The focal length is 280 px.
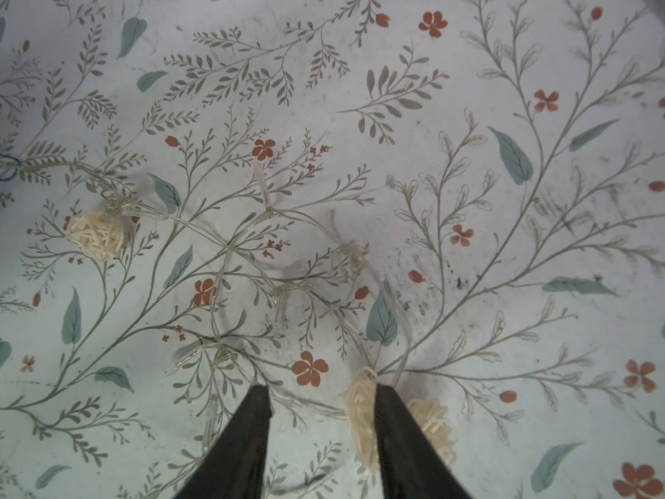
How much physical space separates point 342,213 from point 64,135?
207 millimetres

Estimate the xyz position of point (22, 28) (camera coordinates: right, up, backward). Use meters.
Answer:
(-0.243, 0.161, -0.205)

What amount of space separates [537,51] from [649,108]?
0.213 ft

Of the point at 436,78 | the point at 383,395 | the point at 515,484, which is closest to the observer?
the point at 383,395

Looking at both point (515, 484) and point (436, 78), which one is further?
point (436, 78)

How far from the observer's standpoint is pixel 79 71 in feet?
0.640

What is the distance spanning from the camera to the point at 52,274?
178 mm

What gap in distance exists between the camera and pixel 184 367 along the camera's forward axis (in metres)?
0.164

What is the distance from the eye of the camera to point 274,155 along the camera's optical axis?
174mm

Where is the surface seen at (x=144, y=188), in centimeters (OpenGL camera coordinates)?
(-12.5, 3.8, -18.0)

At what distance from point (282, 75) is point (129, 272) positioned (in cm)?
15.5

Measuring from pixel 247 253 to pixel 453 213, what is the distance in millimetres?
123

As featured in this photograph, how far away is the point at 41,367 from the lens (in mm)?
172

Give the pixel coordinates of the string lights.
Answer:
(99, 235)

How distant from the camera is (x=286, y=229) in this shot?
0.551 ft

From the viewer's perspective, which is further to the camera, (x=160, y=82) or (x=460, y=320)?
(x=160, y=82)

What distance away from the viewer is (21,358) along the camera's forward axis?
6.84 inches

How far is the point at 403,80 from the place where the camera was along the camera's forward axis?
17.2 cm
